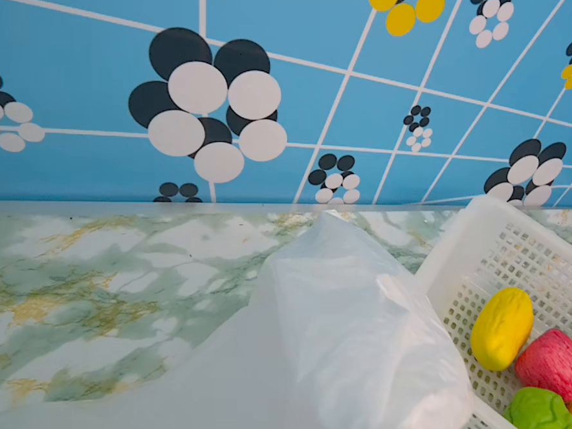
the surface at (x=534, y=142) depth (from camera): 61 centimeters
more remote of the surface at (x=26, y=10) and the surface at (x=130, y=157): the surface at (x=130, y=157)
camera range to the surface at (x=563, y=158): 65 centimeters
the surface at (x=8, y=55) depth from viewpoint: 42 centimeters
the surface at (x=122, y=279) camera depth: 45 centimeters
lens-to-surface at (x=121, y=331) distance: 41 centimeters
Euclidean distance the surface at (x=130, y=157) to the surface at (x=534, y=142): 55 centimeters
